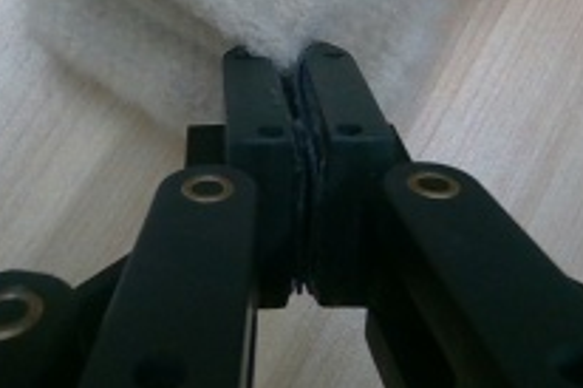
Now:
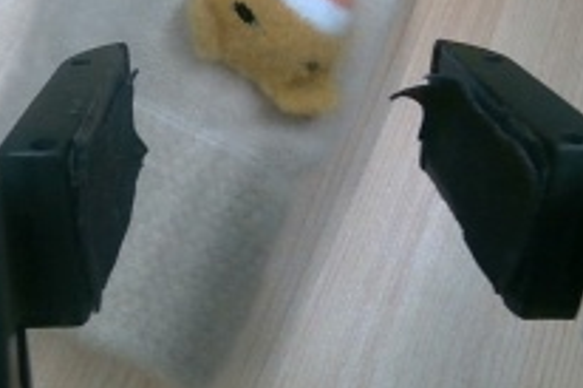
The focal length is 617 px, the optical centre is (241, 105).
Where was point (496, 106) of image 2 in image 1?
on the gripper
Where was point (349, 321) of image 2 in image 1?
[496, 172]
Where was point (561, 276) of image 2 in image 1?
on the gripper
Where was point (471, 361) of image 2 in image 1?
out of view
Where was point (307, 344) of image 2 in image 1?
hidden
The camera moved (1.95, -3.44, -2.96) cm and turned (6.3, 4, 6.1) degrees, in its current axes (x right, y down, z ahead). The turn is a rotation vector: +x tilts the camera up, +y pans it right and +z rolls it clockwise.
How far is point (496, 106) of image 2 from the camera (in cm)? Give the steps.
Same point in image 1: it moves with the camera, so can't triangulate
Depth by eye ≈ 8.6 cm
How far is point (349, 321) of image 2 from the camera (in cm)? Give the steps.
Same point in image 1: (496, 172)
Lens distortion: small
With the camera's turn undone = (496, 172) rotated by (-6.3, -4, -6.1) degrees = (460, 214)
Disparity in x = 460 − 349 = 111 px
Pixels from centre = 460 − 241 = 219 px
Depth = (focal length × move right − pixels from centre × move ahead) / disparity = (617 × 1.95 − 219 × (-2.96)) / 111 = (1203.15 − (-648.24)) / 111 = 1851.39 / 111 = 16.7 cm
